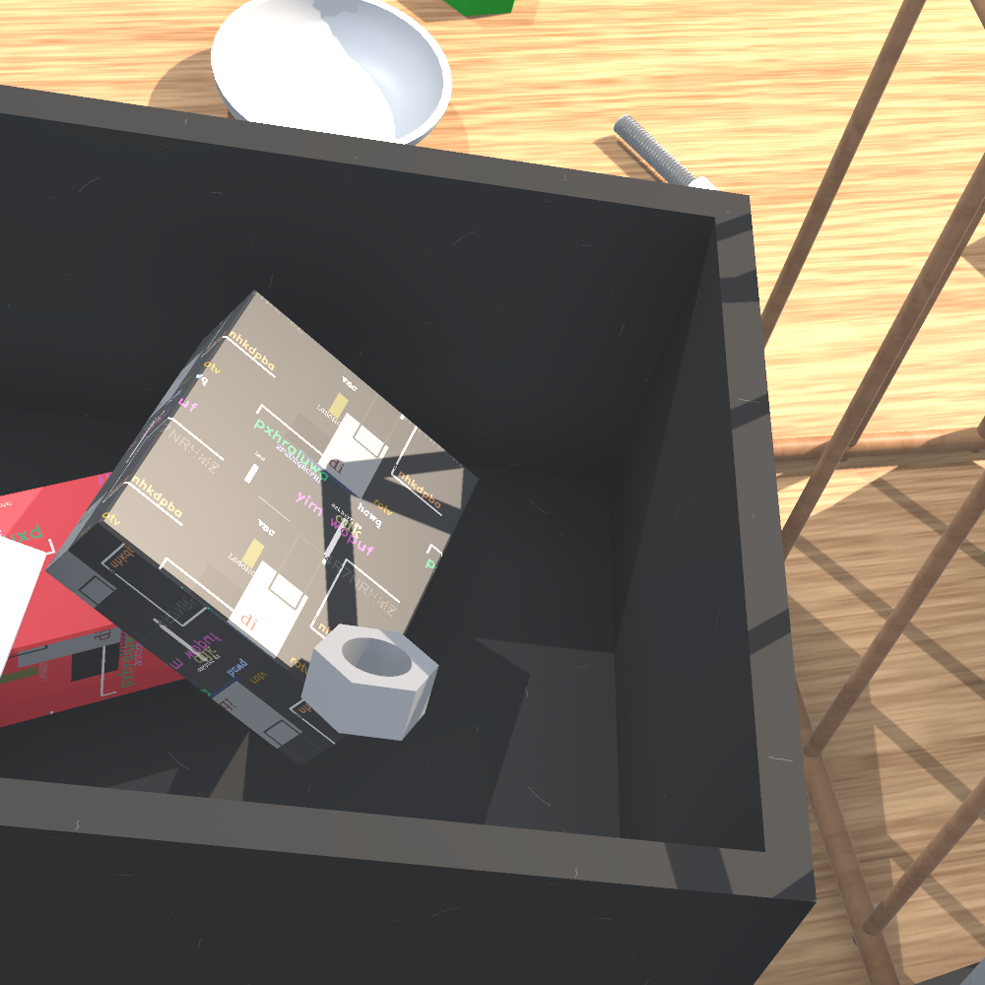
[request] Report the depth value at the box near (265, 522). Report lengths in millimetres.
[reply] 465
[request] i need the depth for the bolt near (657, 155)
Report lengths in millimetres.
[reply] 676
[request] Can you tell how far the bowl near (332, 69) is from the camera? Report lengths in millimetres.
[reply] 678
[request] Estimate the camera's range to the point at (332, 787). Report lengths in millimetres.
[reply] 514
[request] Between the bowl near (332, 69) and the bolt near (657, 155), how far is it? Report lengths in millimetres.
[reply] 118
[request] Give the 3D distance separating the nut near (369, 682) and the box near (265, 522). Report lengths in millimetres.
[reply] 56
